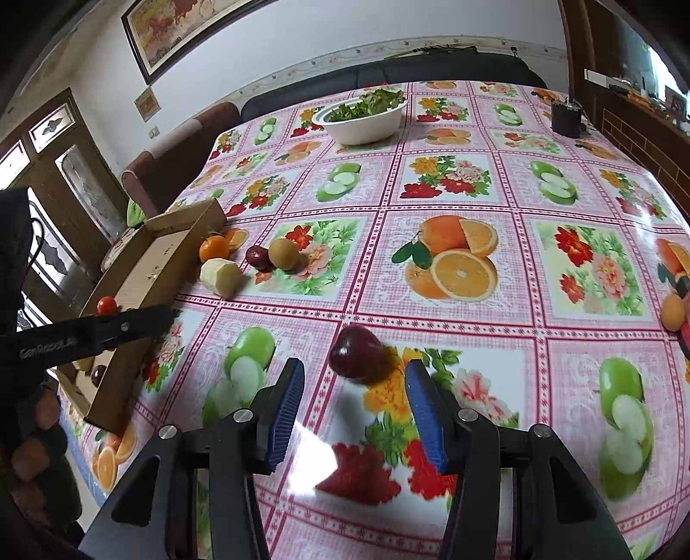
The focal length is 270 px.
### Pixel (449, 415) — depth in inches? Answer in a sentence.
Pixel (449, 415) sits 3.0 inches from the camera.

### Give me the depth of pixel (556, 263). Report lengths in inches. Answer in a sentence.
Pixel (556, 263) lies at roughly 5.9 inches from the camera.

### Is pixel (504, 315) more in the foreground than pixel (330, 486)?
no

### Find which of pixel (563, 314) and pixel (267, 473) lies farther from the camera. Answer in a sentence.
Checking pixel (563, 314) against pixel (267, 473), the farther from the camera turns out to be pixel (563, 314).

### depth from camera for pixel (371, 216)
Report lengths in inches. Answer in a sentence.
Pixel (371, 216) sits 9.3 inches from the camera.

